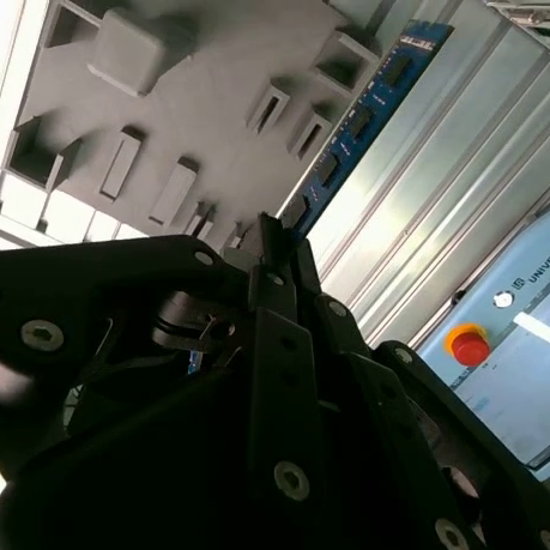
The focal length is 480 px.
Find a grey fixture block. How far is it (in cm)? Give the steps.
Position in the image: (182, 176)
Edge pixels: (159, 223), (190, 162)
Apparent span = √((190 − 159)² + (223 − 162)²) = 68 px
Real span ≈ 5.5 cm
Distance = focal length × real span / apparent span = 480 × 5.5 / 68 = 38.8 cm
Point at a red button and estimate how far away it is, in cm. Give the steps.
Position in the image: (470, 350)
Edge pixels: (460, 336), (481, 363)
Apparent span = √((481 − 460)² + (363 − 336)²) = 34 px
Real span ≈ 3.1 cm
Distance = focal length × real span / apparent span = 480 × 3.1 / 34 = 43.8 cm
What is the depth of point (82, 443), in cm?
6.5
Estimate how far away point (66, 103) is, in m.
0.350
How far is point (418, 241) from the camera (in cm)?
40.8
